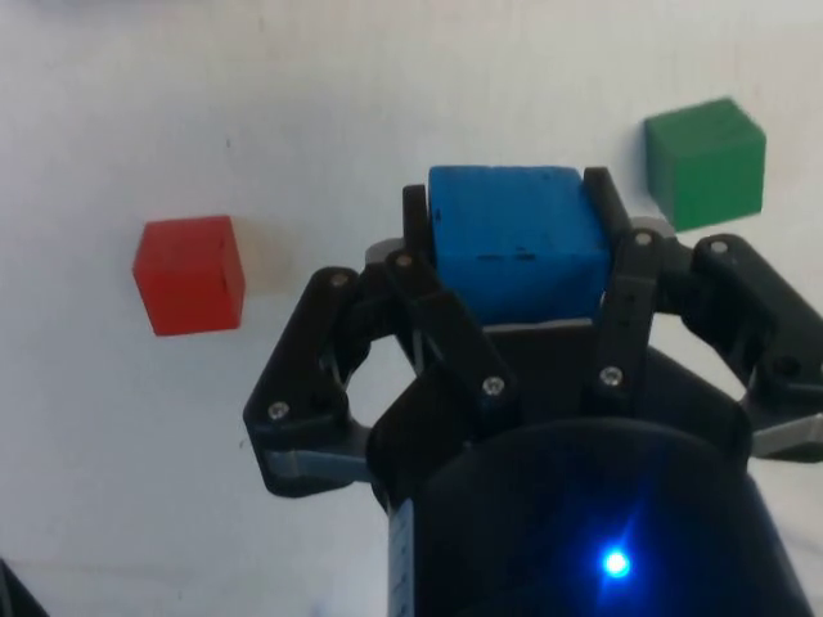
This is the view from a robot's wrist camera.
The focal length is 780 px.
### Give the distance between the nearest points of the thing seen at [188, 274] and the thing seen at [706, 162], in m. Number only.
0.245

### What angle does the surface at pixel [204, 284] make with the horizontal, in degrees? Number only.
5

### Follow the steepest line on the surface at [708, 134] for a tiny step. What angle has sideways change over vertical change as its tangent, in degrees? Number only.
6

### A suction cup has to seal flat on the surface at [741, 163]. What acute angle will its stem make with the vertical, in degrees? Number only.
3

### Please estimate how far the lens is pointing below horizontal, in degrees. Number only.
52

